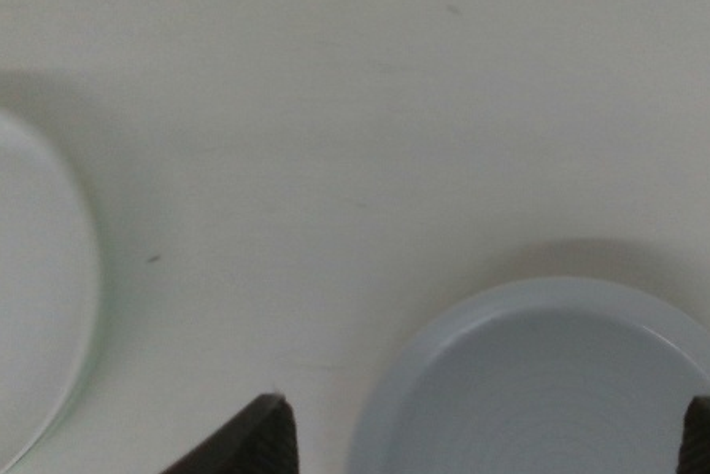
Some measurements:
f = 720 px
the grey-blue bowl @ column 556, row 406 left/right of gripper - Right.
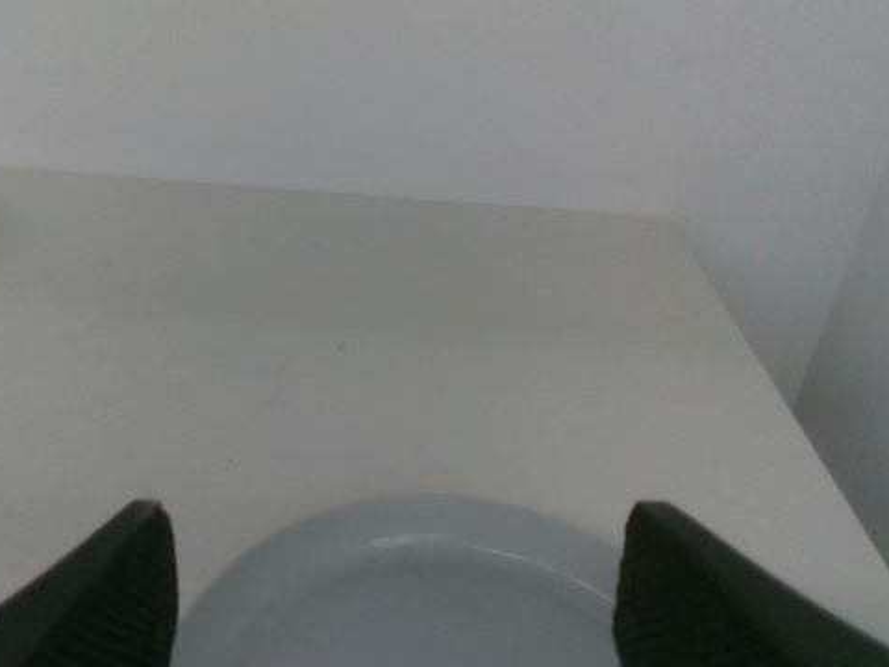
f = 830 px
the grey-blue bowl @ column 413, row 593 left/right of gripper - Right.
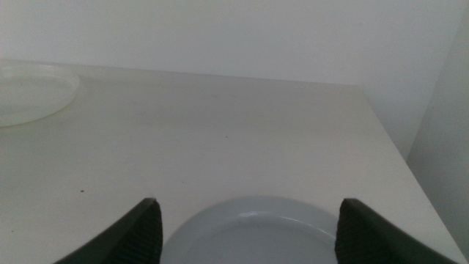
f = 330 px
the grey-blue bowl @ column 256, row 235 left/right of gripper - Right.
